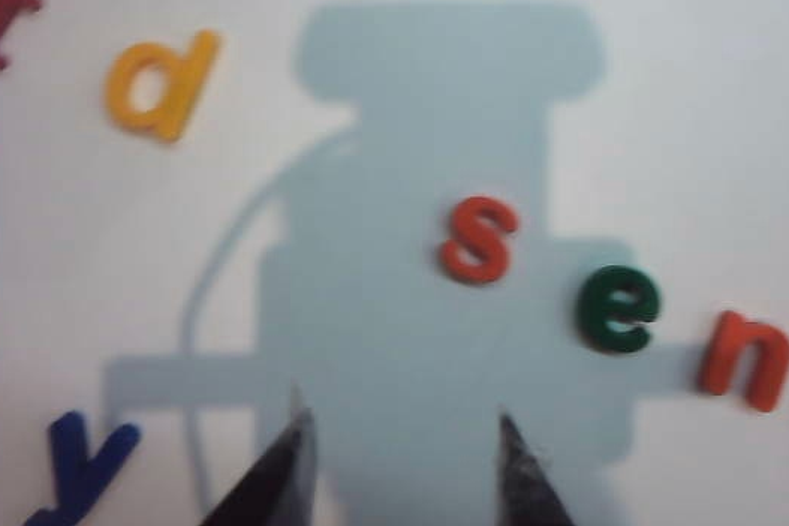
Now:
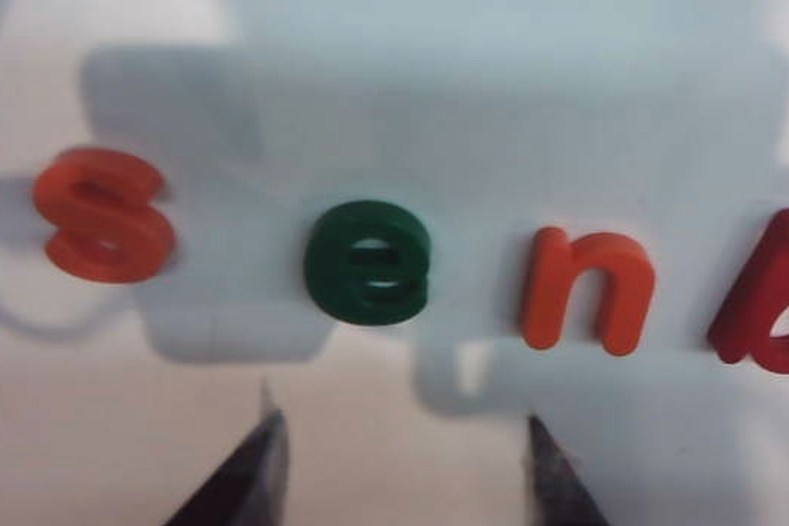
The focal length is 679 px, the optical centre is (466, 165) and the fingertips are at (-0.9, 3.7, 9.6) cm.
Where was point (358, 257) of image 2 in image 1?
[613, 304]
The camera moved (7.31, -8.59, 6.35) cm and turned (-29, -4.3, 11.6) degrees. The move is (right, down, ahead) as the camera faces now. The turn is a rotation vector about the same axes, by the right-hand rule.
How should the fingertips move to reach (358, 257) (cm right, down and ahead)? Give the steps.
Same point in image 1: (613, 304)
Lens distortion: small
With the camera's turn undone = (613, 304) rotated by (29, 4.3, -11.6) degrees = (665, -88)
Parallax in y = -88 - 257 = -345 px
Pixels from centre = -88 - 165 = -253 px
Depth = (focal length * move down - pixels from centre * move ahead) / parallax = (679 * (-8.59) - (-253) * 6.35) / (-345) = (-5832.61 - (-1606.55)) / (-345) = -4226.06 / (-345) = 12.2 cm
Right of the camera = (x - centre x) * depth / focal length = (358 - 466) * 12.2 / 679 = -1.9 cm
Down from the camera = (y - centre y) * depth / focal length = (257 - 165) * 12.2 / 679 = 1.7 cm
From the fingertips = (right, down, depth) - fingertips = (-1.9, 1.7, 12.2) - (-0.9, 3.7, 9.6) = (-1.0, -2.0, 2.6) cm
Between the fingers? no
